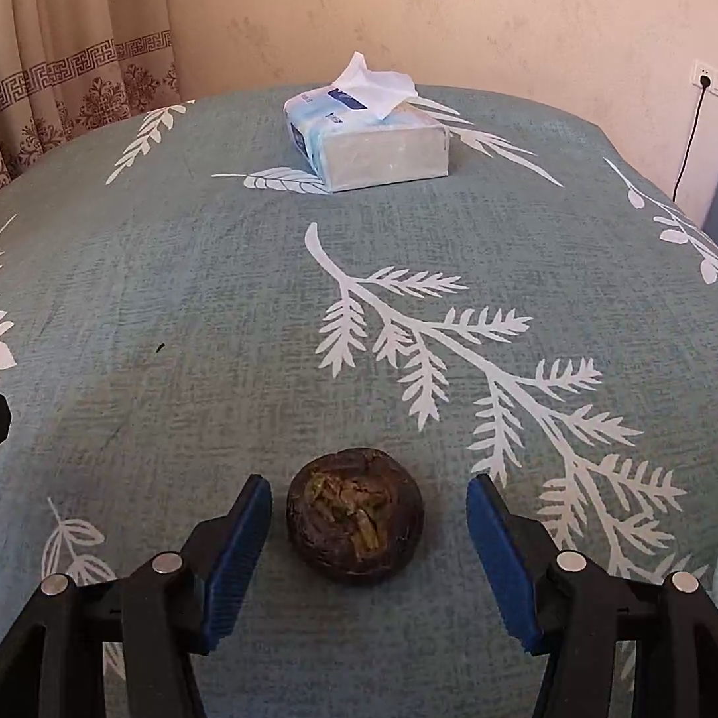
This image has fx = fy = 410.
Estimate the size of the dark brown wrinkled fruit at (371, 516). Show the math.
Real size ≈ 3.9 cm
Edge pixels: (286, 516), (423, 516)
Apparent size = 423 - 286 = 137 px
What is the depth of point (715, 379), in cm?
14.9
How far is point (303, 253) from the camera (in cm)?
20.6
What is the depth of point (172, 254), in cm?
21.4
